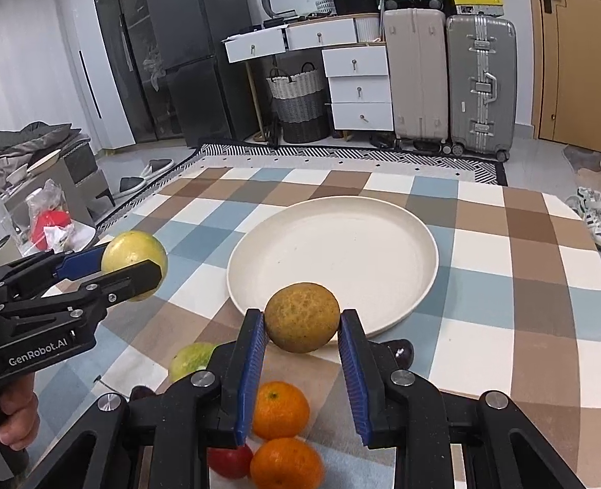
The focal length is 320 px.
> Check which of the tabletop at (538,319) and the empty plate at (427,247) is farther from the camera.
Seen from the camera, of the tabletop at (538,319) and the empty plate at (427,247) the further one is the empty plate.
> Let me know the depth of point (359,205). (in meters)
Point (359,205) lies at roughly 0.352 meters from the camera.
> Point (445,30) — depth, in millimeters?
Along the camera's viewing axis, point (445,30) is 1141 millimeters out.
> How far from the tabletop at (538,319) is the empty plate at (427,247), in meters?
The vector from the empty plate at (427,247) to the tabletop at (538,319) has a length of 0.125 meters.
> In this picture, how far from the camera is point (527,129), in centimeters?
The camera sees point (527,129) at a depth of 158.8 centimeters.
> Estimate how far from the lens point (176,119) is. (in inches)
Point (176,119) has a depth from the camera of 92.9 inches.
